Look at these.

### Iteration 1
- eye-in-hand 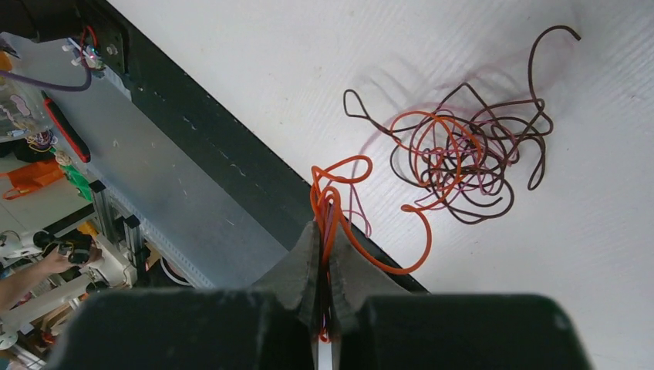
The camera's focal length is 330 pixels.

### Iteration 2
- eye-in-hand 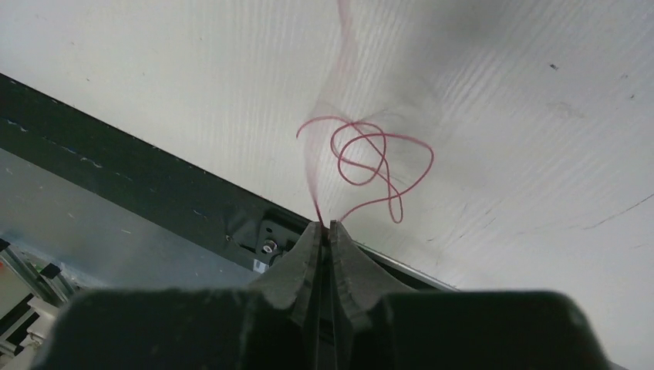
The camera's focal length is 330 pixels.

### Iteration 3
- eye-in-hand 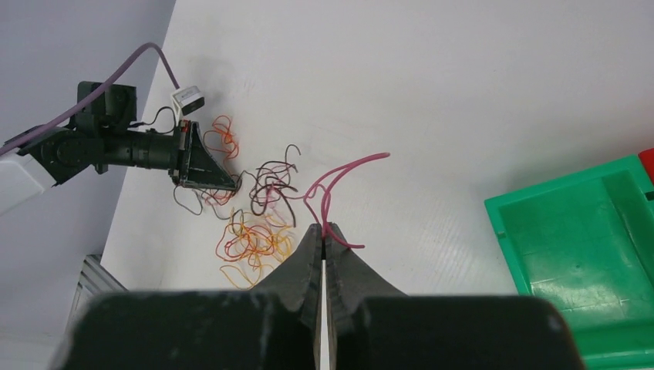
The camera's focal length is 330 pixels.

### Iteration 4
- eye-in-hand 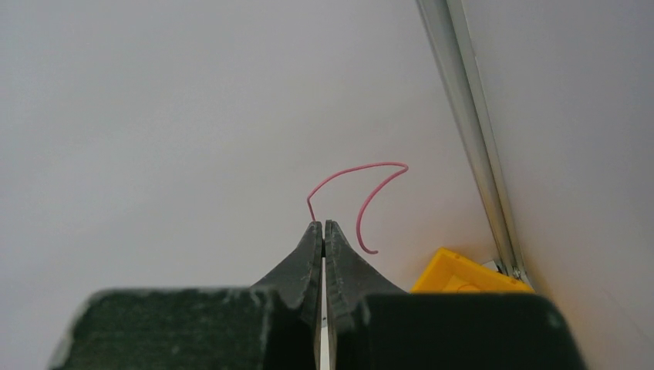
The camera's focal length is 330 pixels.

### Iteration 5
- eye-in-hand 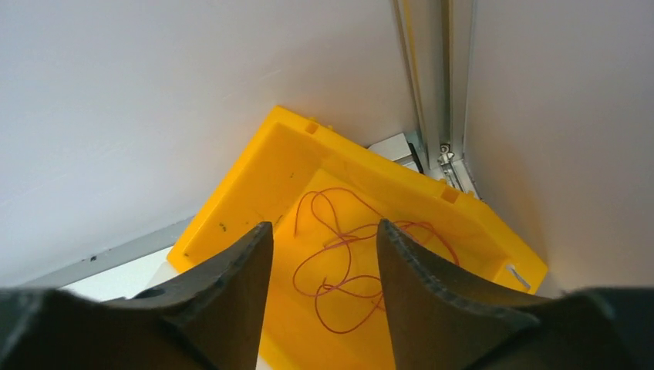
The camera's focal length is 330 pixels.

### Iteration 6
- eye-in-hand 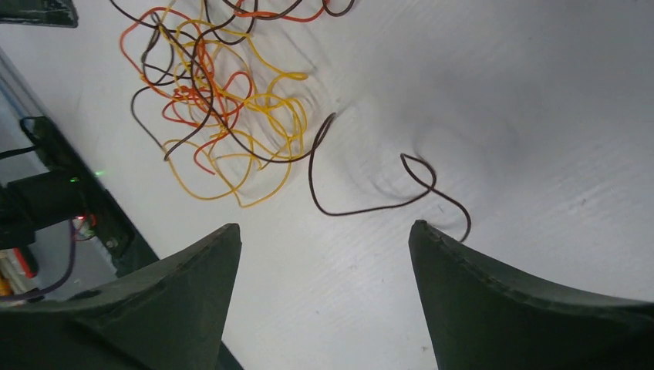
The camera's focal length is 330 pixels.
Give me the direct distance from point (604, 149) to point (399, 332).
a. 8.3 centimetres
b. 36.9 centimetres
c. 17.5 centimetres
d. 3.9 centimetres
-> c. 17.5 centimetres
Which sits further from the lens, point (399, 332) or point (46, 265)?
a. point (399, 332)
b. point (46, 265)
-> b. point (46, 265)
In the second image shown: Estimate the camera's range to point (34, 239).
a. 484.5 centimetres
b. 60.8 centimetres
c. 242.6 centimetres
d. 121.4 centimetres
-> b. 60.8 centimetres
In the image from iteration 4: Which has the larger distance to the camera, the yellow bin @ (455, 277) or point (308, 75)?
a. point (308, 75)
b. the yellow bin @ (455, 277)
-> b. the yellow bin @ (455, 277)
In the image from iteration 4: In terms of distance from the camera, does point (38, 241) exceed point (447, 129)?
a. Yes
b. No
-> a. Yes
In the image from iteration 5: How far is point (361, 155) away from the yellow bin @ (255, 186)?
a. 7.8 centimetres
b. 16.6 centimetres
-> a. 7.8 centimetres
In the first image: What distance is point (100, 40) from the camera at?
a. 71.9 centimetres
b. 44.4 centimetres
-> b. 44.4 centimetres
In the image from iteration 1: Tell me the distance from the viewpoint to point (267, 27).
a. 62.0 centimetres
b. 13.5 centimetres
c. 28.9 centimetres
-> c. 28.9 centimetres
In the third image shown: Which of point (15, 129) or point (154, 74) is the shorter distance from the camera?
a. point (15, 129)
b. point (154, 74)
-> a. point (15, 129)
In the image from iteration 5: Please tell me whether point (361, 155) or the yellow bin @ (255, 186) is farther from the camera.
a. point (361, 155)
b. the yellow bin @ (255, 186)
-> b. the yellow bin @ (255, 186)
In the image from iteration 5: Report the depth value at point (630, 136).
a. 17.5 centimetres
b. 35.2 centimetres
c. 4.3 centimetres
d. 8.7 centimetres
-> d. 8.7 centimetres
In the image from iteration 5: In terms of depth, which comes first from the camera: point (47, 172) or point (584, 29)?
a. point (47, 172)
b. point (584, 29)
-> b. point (584, 29)
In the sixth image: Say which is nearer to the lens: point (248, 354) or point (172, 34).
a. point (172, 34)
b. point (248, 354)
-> a. point (172, 34)
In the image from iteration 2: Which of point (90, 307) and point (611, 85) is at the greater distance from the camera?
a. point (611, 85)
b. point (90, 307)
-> a. point (611, 85)
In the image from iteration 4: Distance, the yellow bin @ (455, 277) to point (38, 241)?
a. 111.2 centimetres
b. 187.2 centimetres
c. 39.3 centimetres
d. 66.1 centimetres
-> d. 66.1 centimetres
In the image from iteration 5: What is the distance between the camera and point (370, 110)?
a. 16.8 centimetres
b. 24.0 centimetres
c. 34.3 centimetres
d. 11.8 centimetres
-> b. 24.0 centimetres
